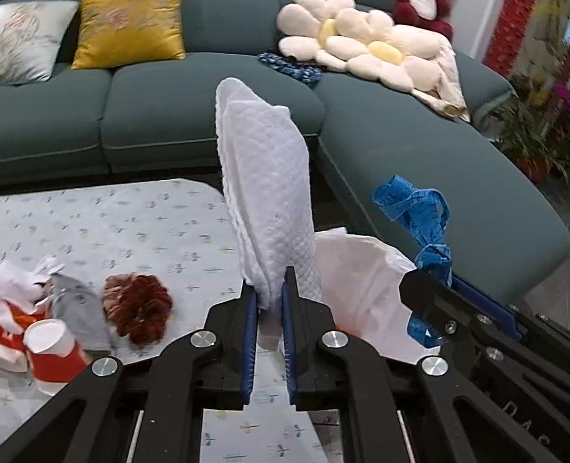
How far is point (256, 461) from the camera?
0.933 ft

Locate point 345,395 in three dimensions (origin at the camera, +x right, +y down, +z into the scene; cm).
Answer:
(1.4, 3.8, 6.8)

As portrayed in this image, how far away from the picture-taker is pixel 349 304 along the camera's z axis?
58.4 centimetres

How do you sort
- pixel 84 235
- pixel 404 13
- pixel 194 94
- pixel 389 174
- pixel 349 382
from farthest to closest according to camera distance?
1. pixel 404 13
2. pixel 194 94
3. pixel 389 174
4. pixel 84 235
5. pixel 349 382

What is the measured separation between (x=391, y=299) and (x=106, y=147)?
80.2 cm

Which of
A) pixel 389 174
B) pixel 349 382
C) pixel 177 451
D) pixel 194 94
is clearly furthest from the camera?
pixel 194 94

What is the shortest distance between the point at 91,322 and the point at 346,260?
1.308 ft

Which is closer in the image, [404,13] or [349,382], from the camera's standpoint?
[349,382]

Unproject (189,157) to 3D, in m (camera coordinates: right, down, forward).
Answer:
(-0.281, -0.214, 0.908)

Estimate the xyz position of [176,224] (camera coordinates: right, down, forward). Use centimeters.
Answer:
(-16.8, -0.8, 48.3)

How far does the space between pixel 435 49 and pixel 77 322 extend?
154.1cm

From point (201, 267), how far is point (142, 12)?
1011 mm

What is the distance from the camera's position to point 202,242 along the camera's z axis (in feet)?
1.545

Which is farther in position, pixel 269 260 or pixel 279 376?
pixel 279 376

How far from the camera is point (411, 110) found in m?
1.044

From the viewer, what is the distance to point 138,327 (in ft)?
1.096

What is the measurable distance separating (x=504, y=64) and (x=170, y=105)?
1900 mm

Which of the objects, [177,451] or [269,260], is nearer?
[177,451]

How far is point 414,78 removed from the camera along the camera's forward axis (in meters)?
1.165

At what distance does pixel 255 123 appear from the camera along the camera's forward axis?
0.359 feet

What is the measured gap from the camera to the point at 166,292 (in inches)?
14.94

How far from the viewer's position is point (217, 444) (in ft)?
0.948

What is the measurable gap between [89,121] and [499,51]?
2.054 meters
